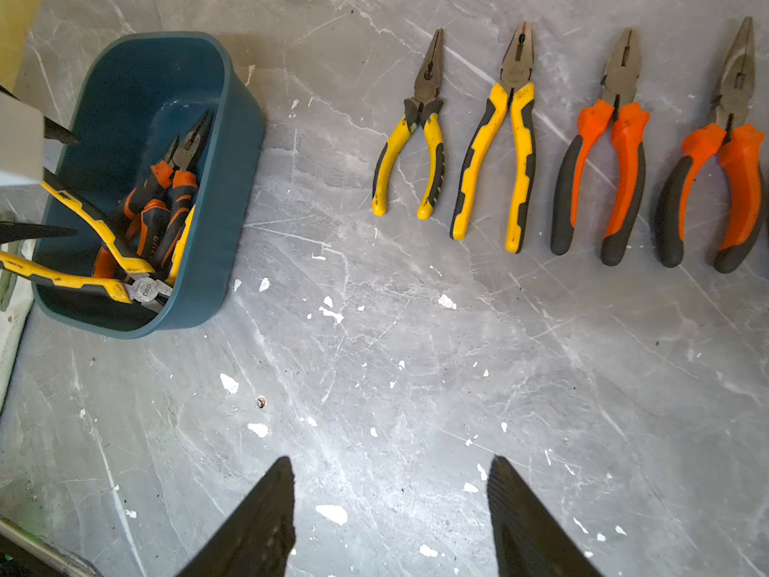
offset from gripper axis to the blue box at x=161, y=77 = left: 8.9 inches / up: 4.8 inches
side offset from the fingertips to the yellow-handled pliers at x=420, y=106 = right: 1.1 inches
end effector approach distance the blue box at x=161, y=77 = 12.4 inches
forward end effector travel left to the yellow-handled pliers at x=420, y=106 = 9.9 inches
